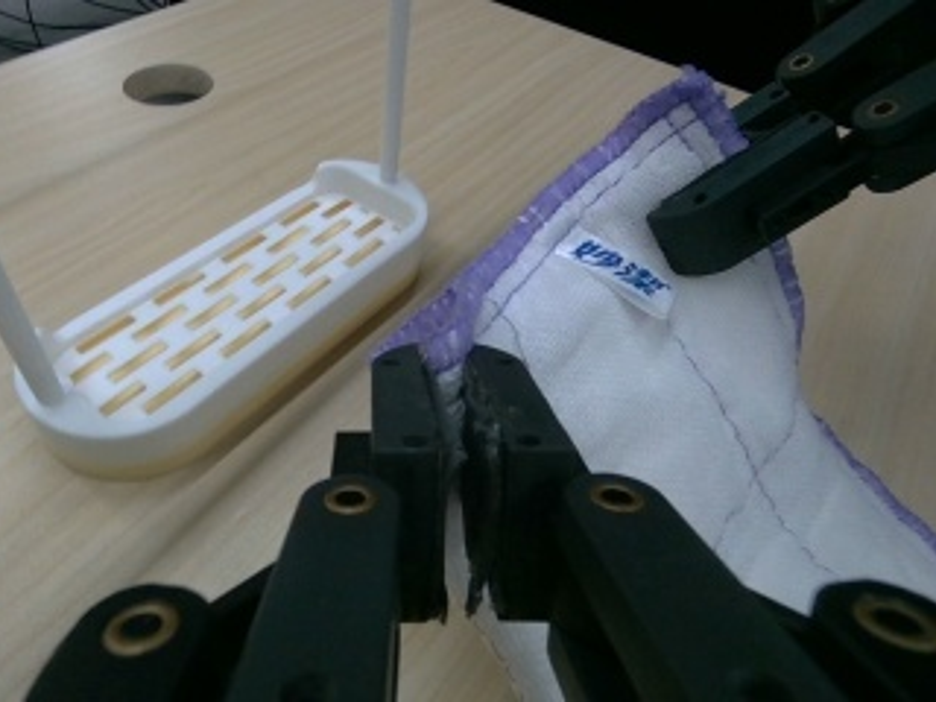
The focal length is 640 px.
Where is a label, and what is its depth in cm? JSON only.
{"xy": [630, 279], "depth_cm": 12.8}
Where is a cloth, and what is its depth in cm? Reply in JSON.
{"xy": [656, 352], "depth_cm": 12.6}
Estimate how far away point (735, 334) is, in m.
0.148
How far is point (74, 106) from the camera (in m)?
0.332
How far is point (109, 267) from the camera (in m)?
0.255
